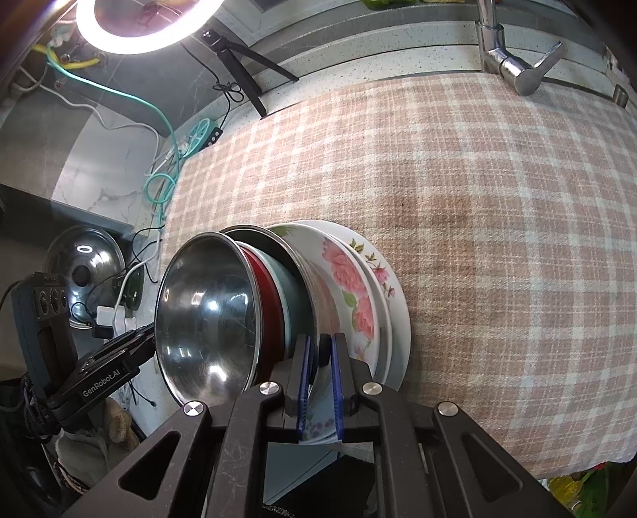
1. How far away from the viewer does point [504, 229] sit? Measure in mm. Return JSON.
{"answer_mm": 156}
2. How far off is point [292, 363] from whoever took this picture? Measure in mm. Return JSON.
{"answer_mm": 97}
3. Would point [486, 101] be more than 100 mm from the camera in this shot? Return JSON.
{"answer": true}
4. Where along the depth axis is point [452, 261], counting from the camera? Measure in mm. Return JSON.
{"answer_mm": 175}
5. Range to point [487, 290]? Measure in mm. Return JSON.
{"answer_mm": 158}
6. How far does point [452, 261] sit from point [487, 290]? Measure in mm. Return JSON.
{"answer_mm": 37}
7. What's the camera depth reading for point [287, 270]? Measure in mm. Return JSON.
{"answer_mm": 139}
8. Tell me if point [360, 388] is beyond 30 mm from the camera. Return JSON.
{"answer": true}
